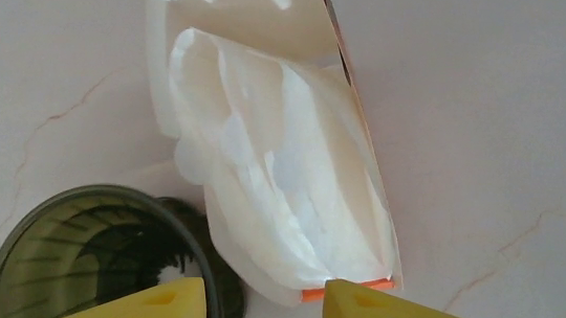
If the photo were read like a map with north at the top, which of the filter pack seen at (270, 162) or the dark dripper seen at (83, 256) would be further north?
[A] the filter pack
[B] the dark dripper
A
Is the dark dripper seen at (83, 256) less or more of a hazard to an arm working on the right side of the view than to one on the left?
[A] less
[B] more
A
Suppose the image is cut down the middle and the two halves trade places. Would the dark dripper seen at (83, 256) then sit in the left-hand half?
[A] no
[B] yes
A
